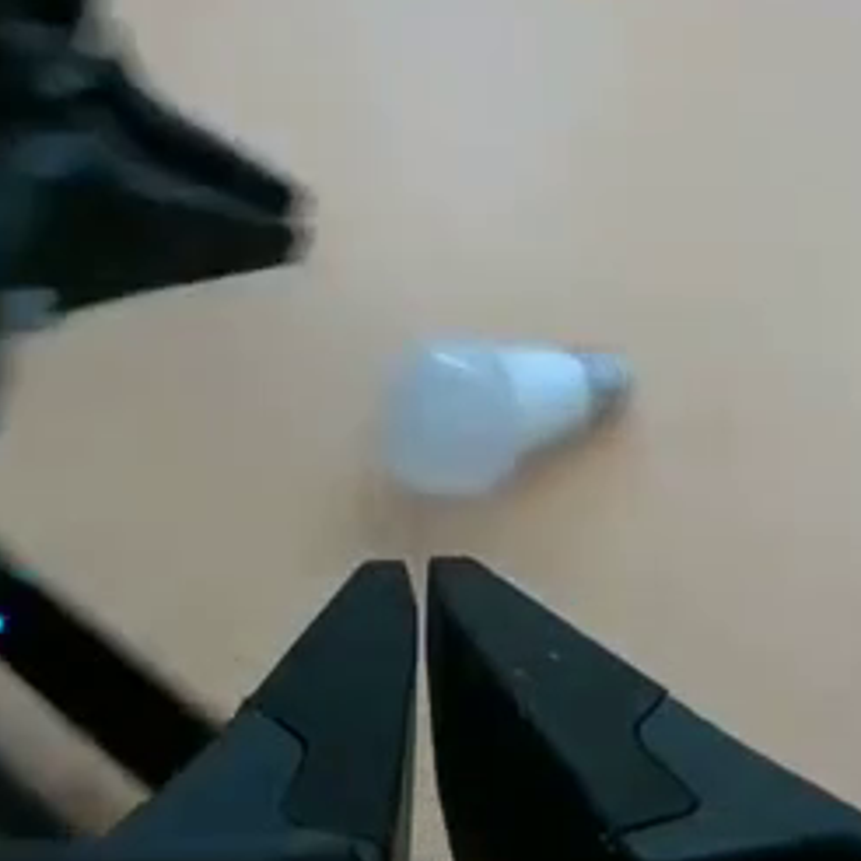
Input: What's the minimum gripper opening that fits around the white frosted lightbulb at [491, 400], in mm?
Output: 53mm
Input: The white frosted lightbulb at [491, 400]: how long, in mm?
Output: 75mm
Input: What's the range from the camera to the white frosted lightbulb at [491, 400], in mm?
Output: 407mm
